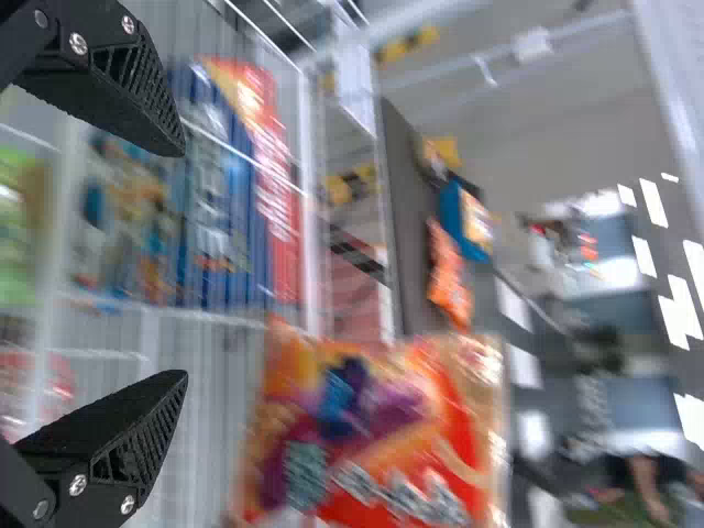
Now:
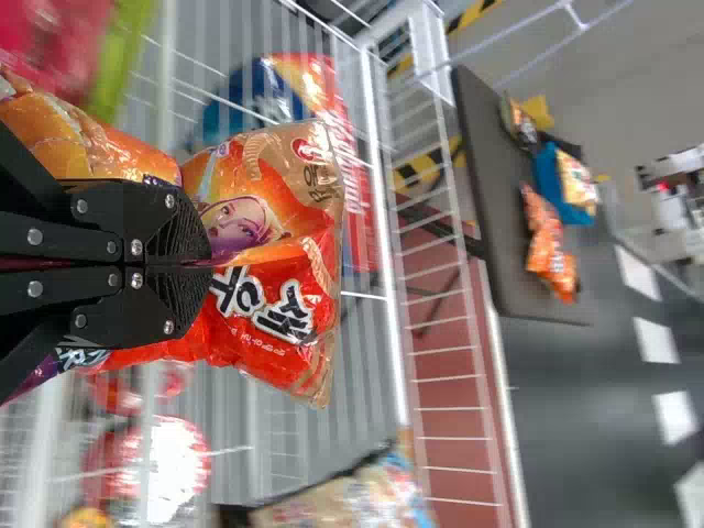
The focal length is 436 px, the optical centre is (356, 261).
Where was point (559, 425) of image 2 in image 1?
hidden
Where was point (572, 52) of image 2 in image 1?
[481, 102]
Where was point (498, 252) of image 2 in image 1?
[406, 282]
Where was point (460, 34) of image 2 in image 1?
[384, 69]
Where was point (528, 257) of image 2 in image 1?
[429, 287]
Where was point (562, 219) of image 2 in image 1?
[461, 253]
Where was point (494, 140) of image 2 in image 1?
[408, 173]
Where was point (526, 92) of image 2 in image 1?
[438, 131]
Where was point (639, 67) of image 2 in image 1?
[534, 126]
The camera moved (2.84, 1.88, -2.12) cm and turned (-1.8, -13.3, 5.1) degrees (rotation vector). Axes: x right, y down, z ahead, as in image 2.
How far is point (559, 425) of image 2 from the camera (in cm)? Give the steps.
Same point in image 1: hidden, so can't triangulate
Depth ≈ 294.4 cm
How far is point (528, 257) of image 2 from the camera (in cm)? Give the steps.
Same point in image 1: (429, 287)
Lens distortion: small
With the camera's turn undone = (429, 287) rotated by (1.8, 13.3, -5.1) degrees = (541, 263)
Disparity in x = 541 - 528 = 13 px
Pixels from centre = 541 - 356 = 185 px
Depth = (focal length · move right - pixels from centre · move ahead) / disparity = (436 · 2.84 - 185 · (-2.12)) / 13 = (1238.24 - (-392.2)) / 13 = 1630.44 / 13 = 125.4 cm
